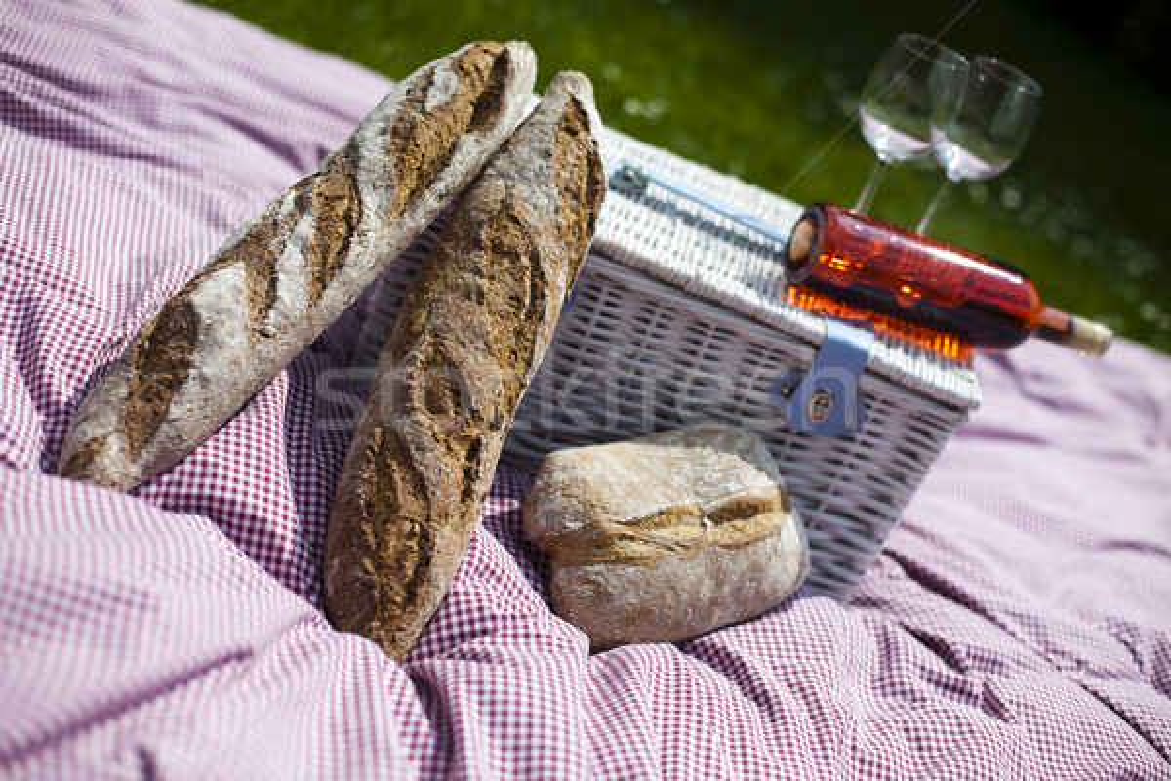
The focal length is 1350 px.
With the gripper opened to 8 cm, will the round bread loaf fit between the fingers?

No.

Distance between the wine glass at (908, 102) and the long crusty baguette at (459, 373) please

45.1 cm.

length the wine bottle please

25.9 cm.

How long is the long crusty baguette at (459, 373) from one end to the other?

38.6 cm.

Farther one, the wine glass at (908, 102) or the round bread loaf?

The wine glass.

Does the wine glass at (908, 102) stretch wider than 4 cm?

Yes.

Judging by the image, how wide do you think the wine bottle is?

7.2 cm.

